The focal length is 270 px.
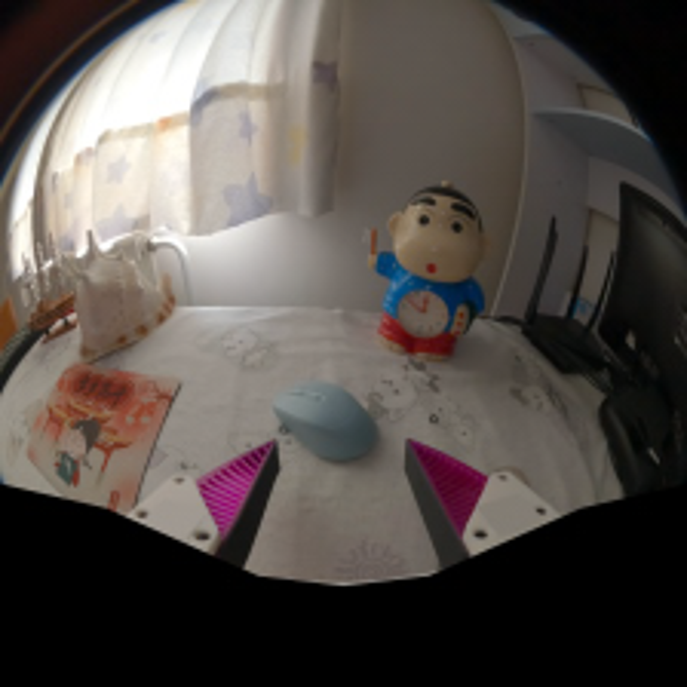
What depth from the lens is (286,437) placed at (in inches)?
9.29

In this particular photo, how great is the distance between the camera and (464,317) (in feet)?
0.98

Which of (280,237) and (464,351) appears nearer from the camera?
(464,351)

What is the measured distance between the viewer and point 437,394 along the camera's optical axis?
11.52 inches

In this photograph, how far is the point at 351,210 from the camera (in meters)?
0.55

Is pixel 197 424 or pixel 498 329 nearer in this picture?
pixel 197 424

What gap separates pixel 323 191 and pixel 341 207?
98 mm

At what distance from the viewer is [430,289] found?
0.963 feet

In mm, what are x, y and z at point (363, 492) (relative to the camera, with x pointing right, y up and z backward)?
(16, -123, -195)

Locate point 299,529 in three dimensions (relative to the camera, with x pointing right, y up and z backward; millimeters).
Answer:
(-34, -141, -164)

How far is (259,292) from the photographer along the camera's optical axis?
67.1cm

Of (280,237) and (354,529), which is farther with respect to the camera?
(280,237)

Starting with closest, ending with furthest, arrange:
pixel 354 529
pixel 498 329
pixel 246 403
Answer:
pixel 354 529 < pixel 246 403 < pixel 498 329

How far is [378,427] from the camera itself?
0.25 metres

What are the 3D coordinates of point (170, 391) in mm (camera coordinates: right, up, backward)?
(-201, -56, -260)

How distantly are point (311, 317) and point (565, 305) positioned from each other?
73.5 centimetres

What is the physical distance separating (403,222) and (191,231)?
0.44m

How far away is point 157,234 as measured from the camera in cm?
50.5

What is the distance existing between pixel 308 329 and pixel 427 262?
0.20 m

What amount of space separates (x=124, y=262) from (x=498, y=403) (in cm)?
57.4

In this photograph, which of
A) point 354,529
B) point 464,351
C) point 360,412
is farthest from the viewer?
point 464,351

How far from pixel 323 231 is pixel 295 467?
516 millimetres

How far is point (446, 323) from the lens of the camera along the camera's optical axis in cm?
30.7
